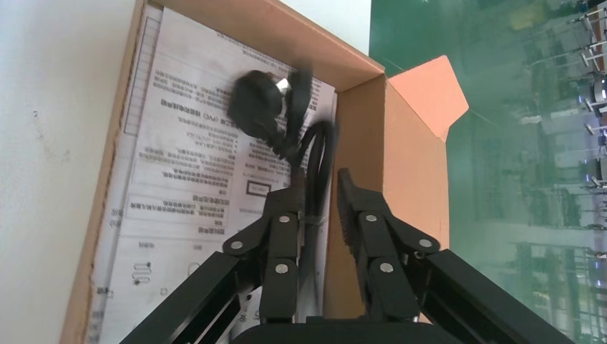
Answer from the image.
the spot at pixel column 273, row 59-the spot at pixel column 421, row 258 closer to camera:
The spot at pixel column 421, row 258.
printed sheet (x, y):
column 186, row 180
